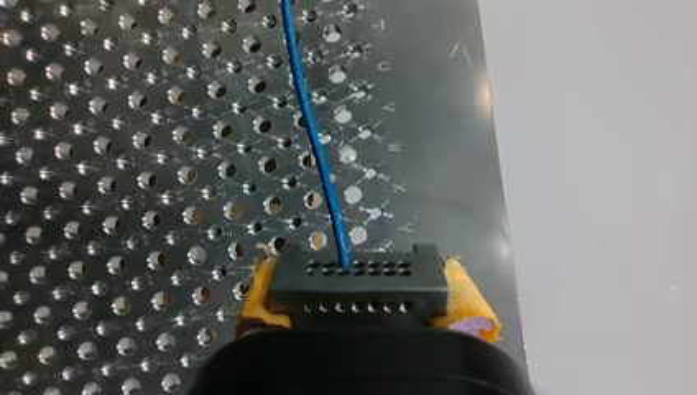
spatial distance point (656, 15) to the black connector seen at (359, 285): 23 centimeters
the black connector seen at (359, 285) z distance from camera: 12 centimeters
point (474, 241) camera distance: 24 centimeters
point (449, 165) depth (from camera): 24 centimeters
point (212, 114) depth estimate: 25 centimeters
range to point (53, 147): 25 centimeters
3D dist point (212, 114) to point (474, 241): 14 centimeters
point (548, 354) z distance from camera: 24 centimeters
